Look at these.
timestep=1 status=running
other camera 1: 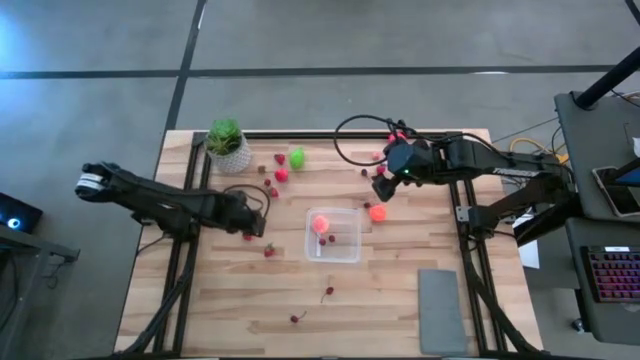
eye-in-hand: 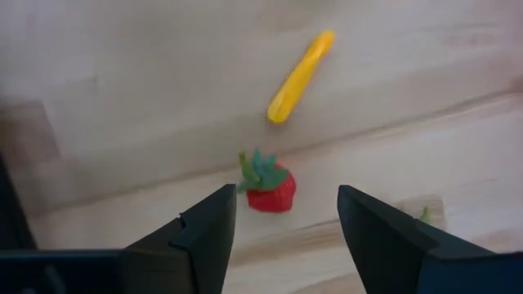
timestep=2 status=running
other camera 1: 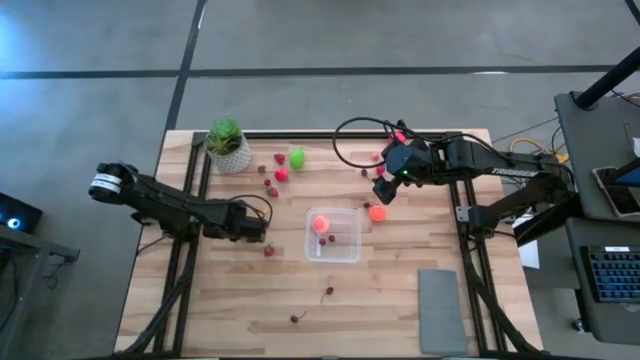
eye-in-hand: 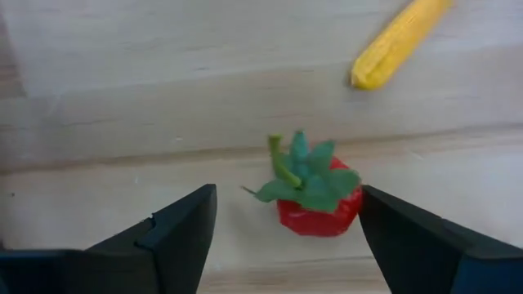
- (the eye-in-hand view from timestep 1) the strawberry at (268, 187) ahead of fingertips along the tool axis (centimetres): 5
